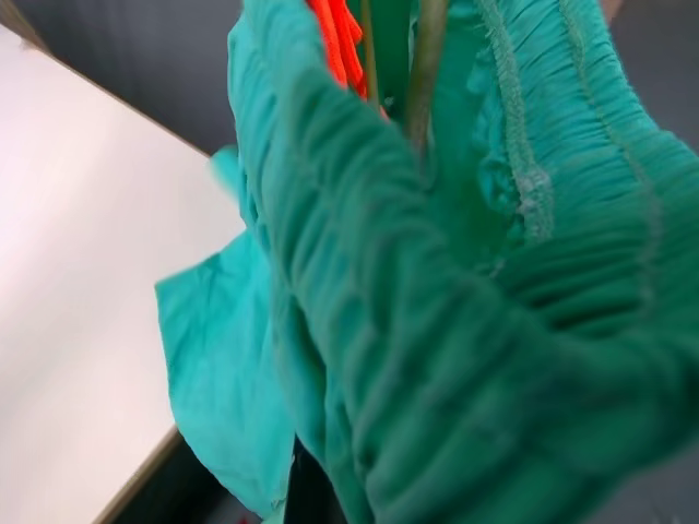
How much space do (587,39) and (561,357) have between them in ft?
0.343

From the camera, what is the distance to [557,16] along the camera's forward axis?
0.128m

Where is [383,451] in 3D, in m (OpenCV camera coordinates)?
(0.005, 0.027, 0.062)

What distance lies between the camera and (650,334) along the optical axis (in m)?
0.076

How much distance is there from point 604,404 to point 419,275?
32 millimetres

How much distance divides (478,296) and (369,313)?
0.017 m

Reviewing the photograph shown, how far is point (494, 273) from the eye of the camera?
9.6cm

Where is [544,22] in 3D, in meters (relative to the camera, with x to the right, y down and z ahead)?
(0.060, -0.073, 0.130)

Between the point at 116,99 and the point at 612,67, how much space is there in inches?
18.78

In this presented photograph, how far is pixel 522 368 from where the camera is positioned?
0.061 meters

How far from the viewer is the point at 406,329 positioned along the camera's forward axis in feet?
0.218

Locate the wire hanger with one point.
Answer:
(425, 76)

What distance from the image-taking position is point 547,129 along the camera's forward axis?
123 mm

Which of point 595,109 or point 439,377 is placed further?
point 595,109

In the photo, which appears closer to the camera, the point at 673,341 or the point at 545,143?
the point at 673,341

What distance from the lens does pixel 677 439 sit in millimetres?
63

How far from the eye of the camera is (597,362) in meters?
0.066

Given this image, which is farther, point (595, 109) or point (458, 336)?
point (595, 109)
